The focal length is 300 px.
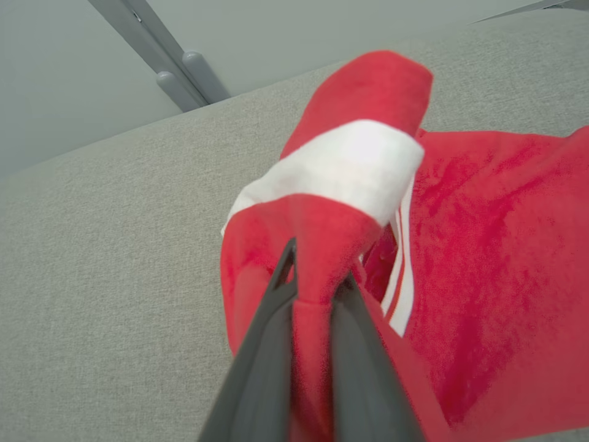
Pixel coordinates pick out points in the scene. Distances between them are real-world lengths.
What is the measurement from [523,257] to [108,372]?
29.2 cm

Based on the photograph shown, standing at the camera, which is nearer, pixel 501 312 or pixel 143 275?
pixel 501 312

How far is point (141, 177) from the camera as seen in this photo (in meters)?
0.293

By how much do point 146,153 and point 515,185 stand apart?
0.312 metres

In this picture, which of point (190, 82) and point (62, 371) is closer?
point (62, 371)

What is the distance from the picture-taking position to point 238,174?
0.254m

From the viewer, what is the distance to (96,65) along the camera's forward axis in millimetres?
518

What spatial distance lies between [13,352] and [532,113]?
1.537 ft

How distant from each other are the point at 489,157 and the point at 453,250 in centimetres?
6.3

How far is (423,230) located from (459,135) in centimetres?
6.9

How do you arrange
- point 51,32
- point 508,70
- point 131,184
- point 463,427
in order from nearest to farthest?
point 463,427 → point 508,70 → point 131,184 → point 51,32

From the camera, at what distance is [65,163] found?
35.0 cm

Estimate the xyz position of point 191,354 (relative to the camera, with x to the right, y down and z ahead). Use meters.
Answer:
(-0.073, 0.095, 0.215)

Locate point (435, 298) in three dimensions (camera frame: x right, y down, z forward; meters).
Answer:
(0.079, 0.043, 0.167)

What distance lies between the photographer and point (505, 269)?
0.160 metres

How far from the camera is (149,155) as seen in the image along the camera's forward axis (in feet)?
0.993

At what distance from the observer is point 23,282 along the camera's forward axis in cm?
29.7

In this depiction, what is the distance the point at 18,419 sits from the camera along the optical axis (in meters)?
0.249

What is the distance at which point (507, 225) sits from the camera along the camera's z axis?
6.55 inches

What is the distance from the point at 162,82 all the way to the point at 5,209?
1.108 feet

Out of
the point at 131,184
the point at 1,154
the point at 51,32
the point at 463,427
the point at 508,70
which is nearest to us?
the point at 463,427

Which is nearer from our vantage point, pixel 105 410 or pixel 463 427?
pixel 463 427

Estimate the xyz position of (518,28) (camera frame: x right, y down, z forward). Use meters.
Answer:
(0.180, -0.154, 0.231)
